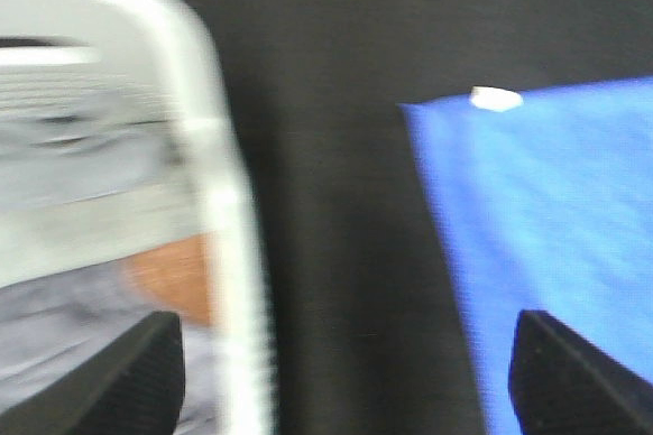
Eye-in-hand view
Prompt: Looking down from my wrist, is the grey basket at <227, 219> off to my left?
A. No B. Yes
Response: B

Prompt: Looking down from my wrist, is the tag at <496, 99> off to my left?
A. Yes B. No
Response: B

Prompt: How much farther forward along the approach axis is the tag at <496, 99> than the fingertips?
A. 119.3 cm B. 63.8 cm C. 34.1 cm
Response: C

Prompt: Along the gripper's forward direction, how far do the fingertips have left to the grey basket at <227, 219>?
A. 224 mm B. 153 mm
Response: B

